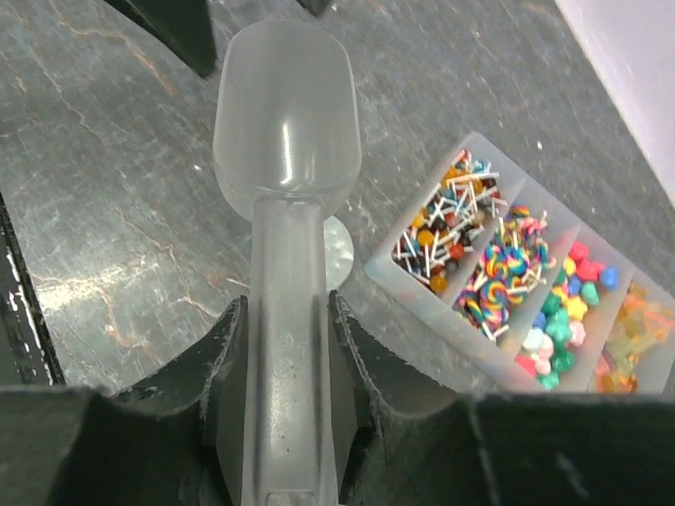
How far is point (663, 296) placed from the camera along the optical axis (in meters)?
0.486

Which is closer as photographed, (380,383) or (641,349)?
(380,383)

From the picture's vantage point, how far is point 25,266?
342mm

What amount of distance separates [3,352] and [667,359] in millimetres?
587

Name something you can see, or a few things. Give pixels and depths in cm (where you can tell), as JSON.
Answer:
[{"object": "clear divided tray", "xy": [482, 142]}, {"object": "empty bowl", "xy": [286, 116], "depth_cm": 16.8}]

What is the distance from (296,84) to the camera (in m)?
0.173

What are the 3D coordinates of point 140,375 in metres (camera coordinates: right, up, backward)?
(-0.158, -0.098, -0.350)

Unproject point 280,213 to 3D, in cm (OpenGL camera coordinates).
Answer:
(-2.0, 1.4, -15.7)

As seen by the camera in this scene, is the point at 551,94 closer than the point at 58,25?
No

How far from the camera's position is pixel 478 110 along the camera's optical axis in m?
0.543

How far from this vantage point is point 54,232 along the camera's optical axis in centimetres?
35.5

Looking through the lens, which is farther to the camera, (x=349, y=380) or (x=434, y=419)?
(x=349, y=380)

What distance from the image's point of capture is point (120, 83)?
40.7 centimetres

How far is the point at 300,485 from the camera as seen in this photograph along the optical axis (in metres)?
0.125

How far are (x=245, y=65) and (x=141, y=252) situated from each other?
0.826 feet

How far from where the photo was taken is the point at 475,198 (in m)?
0.462

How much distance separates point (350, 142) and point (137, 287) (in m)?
0.267

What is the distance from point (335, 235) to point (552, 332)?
22.4 cm
